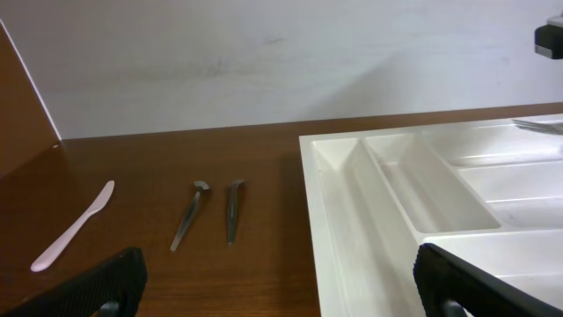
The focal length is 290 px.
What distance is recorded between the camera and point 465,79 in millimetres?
583

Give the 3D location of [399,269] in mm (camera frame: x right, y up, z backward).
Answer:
(117, -109, -283)

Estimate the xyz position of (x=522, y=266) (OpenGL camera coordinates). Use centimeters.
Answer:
(21.7, -9.7, -25.5)

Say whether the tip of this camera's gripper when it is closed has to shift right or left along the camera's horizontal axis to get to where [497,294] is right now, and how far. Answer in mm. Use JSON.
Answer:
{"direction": "right", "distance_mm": 48}

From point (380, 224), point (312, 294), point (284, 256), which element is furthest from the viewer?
point (380, 224)

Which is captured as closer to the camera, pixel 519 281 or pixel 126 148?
pixel 519 281

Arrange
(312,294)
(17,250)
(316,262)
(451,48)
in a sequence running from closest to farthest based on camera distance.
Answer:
(316,262) → (312,294) → (17,250) → (451,48)

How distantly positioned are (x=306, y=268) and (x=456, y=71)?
52.1 cm

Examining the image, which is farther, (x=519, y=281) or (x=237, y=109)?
(x=237, y=109)

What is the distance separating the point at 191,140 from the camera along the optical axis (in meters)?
0.596

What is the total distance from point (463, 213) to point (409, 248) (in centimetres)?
9.5

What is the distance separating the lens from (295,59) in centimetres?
57.4

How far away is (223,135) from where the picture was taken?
1.988ft

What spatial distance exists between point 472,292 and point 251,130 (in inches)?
22.22

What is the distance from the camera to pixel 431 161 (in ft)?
1.260

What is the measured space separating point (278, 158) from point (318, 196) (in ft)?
0.644

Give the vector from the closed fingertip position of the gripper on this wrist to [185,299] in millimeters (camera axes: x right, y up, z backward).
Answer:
(-93, -102, -178)

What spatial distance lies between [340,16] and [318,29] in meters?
0.046

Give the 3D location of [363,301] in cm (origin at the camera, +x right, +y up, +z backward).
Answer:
(7.4, -13.1, -26.1)

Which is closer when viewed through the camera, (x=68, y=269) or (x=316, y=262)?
(x=316, y=262)

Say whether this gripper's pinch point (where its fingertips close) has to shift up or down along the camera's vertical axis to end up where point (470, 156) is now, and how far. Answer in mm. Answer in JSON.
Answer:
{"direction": "up", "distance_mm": 38}

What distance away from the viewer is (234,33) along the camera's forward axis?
0.553 meters

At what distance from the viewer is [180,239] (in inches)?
13.61

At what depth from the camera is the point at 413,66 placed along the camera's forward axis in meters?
0.574

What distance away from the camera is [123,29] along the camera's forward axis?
55.4cm

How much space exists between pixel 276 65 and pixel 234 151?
196mm

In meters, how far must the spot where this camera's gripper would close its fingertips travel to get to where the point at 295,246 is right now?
0.237
